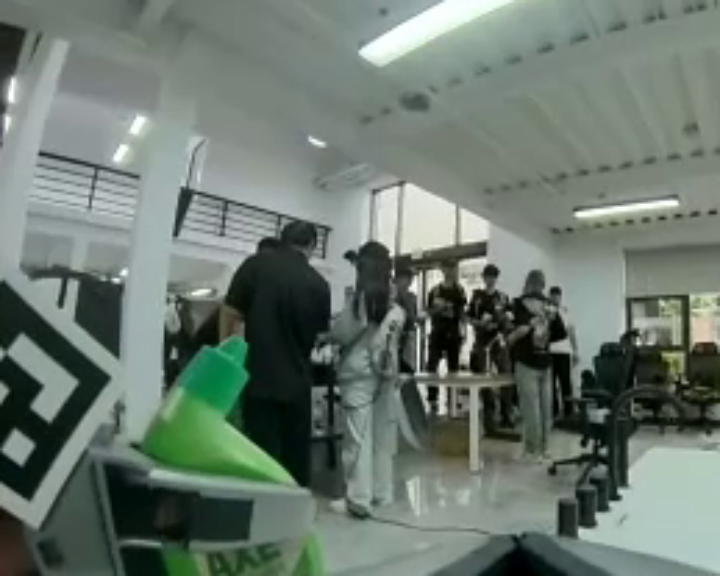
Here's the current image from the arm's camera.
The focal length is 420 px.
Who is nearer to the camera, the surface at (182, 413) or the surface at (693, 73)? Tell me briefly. the surface at (182, 413)
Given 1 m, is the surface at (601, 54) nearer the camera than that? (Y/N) N
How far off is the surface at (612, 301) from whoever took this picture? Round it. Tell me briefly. That's 4.6 m.
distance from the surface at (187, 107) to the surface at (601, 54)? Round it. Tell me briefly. It's about 2.7 m.
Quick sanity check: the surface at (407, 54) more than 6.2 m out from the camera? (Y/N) N
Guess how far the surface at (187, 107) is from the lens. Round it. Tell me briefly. 2.8 m from the camera.
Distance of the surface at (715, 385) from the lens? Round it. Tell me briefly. The depth is 3.5 m.
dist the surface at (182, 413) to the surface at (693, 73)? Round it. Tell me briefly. Around 3.4 m, point to point.
